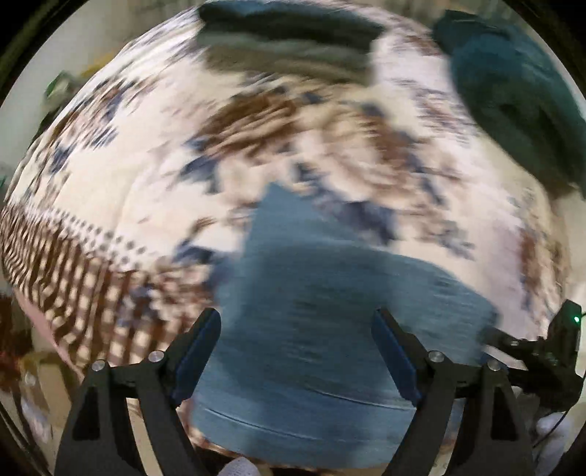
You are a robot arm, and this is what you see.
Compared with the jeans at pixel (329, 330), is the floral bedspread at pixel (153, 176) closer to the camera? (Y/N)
N

